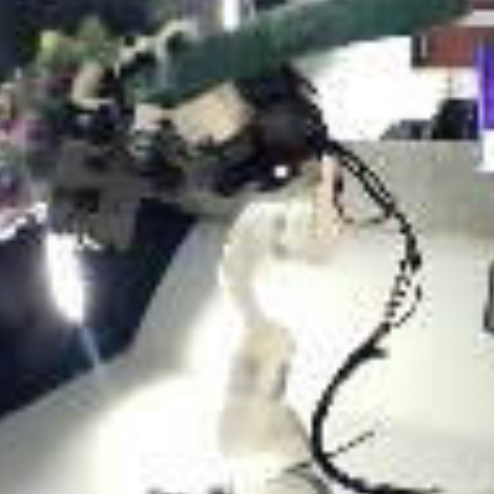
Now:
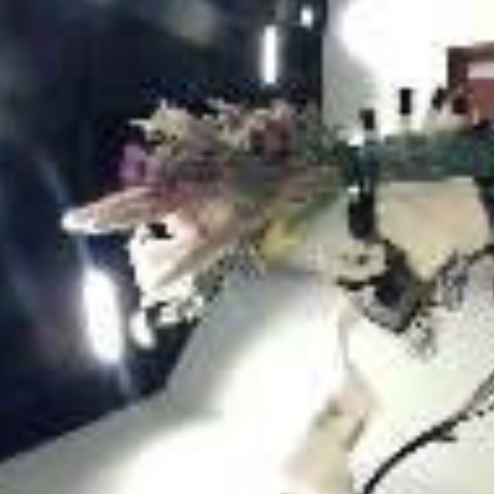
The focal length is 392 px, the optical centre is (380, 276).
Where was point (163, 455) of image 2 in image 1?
[136, 413]
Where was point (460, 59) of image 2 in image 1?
hidden
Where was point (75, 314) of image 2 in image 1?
[38, 277]
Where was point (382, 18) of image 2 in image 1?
out of view
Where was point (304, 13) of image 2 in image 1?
out of view
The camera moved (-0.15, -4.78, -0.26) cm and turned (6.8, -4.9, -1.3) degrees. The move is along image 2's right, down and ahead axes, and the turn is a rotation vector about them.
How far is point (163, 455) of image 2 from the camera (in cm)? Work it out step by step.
Match in image 1: (136, 413)
Lens distortion: too large to triangulate
Depth by eye ≈ 214.1 cm
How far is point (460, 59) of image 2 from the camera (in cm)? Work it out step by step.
Match in image 1: hidden, so can't triangulate
Depth by eye ≈ 376.9 cm
